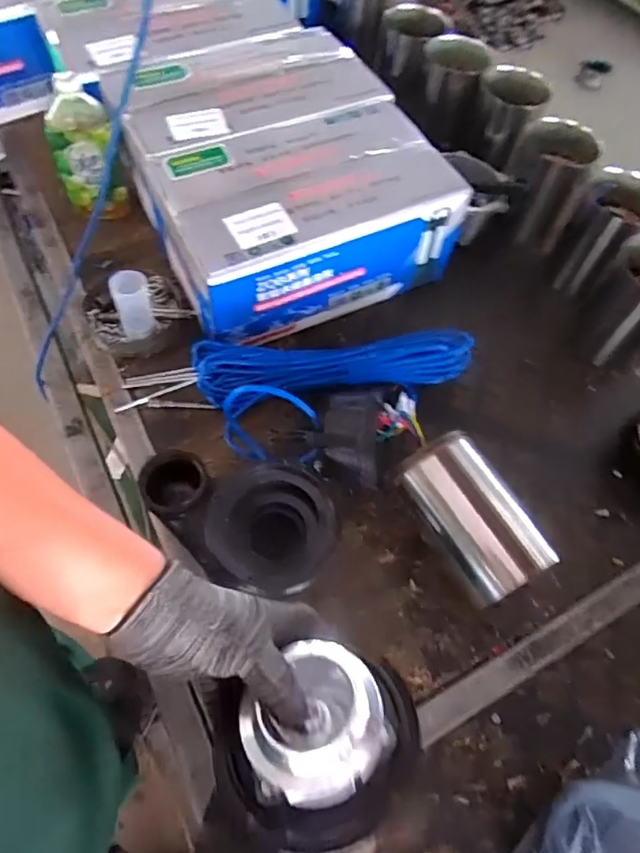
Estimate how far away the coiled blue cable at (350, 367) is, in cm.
76.5
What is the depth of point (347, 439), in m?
0.62
